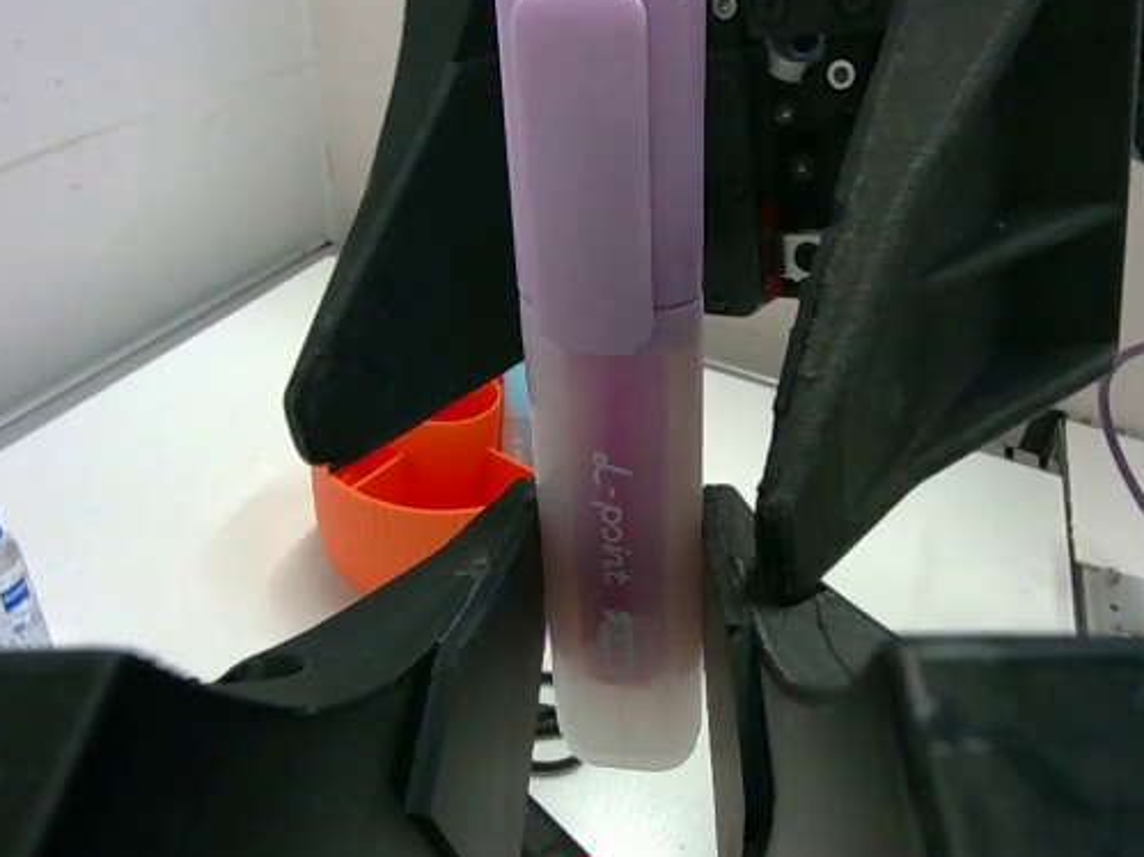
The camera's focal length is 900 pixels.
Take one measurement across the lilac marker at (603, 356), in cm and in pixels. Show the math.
Real size ≈ 2.1 cm
Opposite edges: (528, 356), (700, 356)
Apparent size = 700 - 528 = 172 px
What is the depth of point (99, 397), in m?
0.64
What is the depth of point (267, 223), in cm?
86.1
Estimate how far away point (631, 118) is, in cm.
9.3
